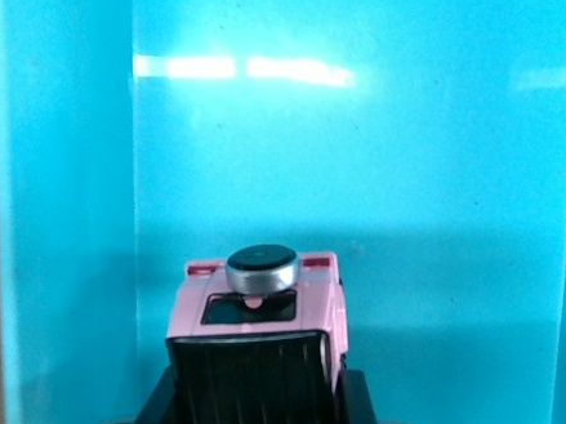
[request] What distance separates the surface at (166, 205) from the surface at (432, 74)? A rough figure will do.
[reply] Roughly 14 cm
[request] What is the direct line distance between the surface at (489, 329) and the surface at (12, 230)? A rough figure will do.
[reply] Roughly 22 cm
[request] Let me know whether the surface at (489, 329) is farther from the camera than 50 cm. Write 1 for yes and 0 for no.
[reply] 0
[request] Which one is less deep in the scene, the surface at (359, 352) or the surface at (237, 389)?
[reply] The surface at (237, 389)
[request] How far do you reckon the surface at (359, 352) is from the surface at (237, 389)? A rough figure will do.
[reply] Roughly 13 cm
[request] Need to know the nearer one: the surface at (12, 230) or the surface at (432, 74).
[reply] The surface at (12, 230)
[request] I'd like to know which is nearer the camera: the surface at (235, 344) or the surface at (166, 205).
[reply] The surface at (235, 344)
